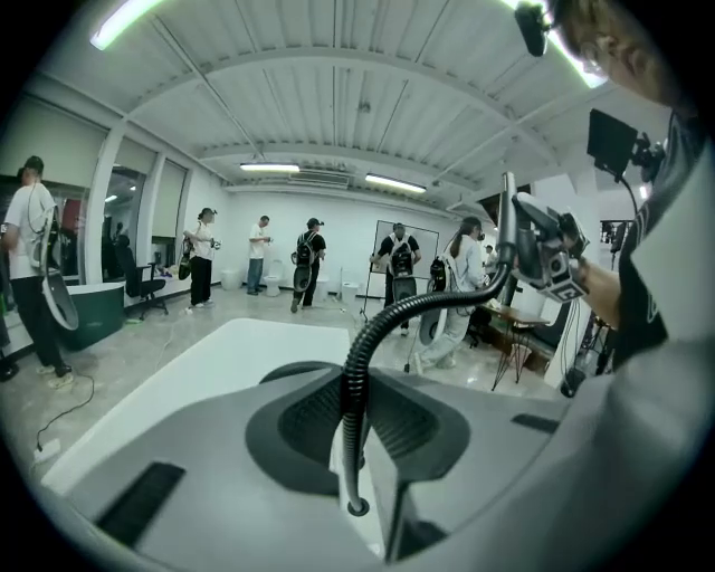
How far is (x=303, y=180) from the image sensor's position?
3119 millimetres

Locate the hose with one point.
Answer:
(355, 379)

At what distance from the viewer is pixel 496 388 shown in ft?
3.97

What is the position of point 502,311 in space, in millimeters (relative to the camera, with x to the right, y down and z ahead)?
(1448, 249, 1337)

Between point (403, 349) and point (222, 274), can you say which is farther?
point (222, 274)

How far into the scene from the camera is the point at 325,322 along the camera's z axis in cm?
245.1

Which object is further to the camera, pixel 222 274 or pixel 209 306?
pixel 222 274

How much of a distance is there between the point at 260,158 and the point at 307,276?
2241 millimetres

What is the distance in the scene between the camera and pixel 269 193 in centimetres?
357.1

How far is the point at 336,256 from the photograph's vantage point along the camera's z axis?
4018mm

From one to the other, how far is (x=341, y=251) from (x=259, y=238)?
184.8 centimetres

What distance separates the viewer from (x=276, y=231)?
3740 mm

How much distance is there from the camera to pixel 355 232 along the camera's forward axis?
395.8 centimetres

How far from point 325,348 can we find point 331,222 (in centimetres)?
356.6

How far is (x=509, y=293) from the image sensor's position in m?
2.68

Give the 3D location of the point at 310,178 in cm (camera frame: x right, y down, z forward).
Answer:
(-92.4, -222.8, 306.9)

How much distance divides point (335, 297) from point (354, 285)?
0.55 metres

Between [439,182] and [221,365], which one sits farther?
[439,182]
